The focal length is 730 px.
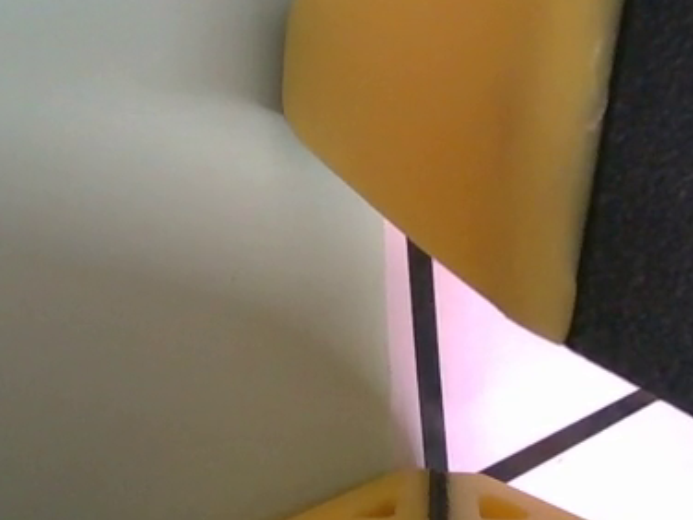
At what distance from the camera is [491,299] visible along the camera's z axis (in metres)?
0.056

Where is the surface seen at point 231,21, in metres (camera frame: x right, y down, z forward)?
(-0.012, -0.024, 0.075)

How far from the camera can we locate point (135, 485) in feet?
0.246

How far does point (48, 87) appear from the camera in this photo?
67 mm

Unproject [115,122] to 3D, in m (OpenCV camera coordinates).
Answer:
(-0.021, -0.013, 0.070)

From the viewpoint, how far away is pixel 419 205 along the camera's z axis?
6.0cm

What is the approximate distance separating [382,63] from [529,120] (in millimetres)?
17

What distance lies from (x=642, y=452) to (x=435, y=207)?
0.090 metres

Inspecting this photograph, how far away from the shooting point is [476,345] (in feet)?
0.327

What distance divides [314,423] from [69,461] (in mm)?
27

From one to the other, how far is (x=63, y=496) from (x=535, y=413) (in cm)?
6.6

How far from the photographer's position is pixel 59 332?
69mm

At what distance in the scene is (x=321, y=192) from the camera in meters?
0.083

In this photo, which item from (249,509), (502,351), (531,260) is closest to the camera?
(531,260)

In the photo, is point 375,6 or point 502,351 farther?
point 502,351

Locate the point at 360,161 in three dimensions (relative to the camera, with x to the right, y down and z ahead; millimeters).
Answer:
(1, -9, 66)

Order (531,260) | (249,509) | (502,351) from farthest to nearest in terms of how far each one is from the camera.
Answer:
(502,351), (249,509), (531,260)

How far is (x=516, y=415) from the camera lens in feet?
0.348

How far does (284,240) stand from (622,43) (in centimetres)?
4.5

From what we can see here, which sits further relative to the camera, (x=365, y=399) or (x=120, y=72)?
(x=365, y=399)

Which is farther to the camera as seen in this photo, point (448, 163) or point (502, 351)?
point (502, 351)

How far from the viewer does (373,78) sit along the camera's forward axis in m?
0.063

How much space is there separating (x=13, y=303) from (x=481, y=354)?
0.059 metres
